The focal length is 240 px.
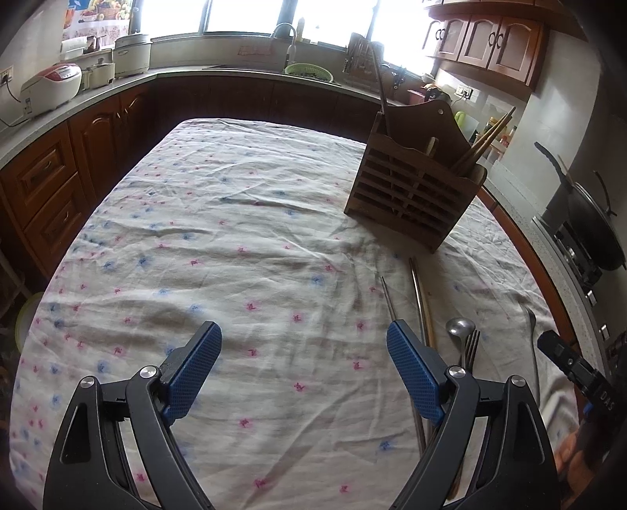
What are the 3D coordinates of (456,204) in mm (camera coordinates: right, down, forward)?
(188, -64, 245)

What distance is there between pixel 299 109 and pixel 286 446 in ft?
4.573

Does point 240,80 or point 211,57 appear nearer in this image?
point 240,80

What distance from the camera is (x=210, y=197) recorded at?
273 millimetres

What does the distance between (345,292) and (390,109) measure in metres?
0.232

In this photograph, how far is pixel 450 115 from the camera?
0.227m

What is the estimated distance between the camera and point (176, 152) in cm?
34.1

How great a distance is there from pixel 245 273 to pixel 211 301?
1.65 inches

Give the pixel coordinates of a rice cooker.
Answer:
(51, 88)

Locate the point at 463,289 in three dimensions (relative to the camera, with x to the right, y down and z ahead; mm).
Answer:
(212, 42, 264)

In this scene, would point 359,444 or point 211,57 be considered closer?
point 359,444

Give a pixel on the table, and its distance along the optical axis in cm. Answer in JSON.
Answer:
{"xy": [235, 235], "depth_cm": 24.1}

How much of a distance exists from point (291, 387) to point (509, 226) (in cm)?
68.4

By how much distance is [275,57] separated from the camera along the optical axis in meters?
1.276

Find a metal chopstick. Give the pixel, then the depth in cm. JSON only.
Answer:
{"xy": [388, 299], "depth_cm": 22.6}

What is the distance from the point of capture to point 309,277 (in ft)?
0.737

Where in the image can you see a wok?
(592, 228)

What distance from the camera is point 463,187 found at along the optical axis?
0.227 meters

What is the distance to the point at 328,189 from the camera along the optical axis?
0.337 meters

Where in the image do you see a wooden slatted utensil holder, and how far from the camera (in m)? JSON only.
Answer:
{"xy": [415, 196], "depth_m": 0.263}

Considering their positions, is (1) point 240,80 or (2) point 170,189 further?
(1) point 240,80

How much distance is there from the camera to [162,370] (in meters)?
0.071
